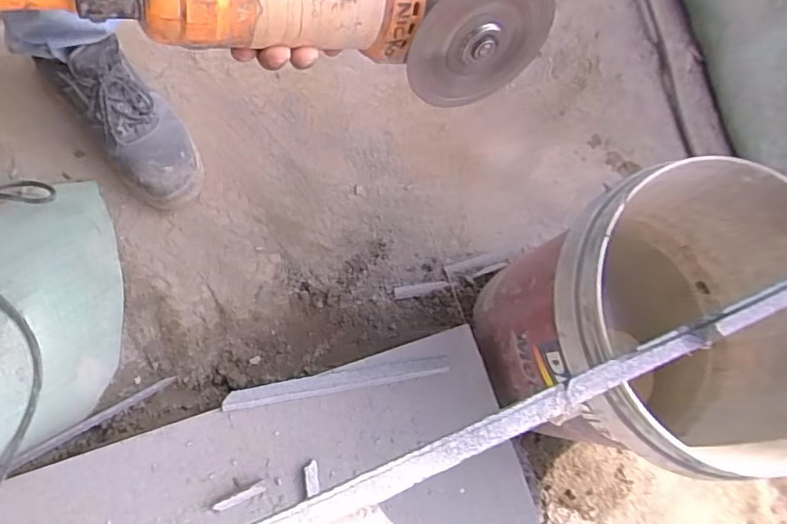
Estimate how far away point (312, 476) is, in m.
0.615
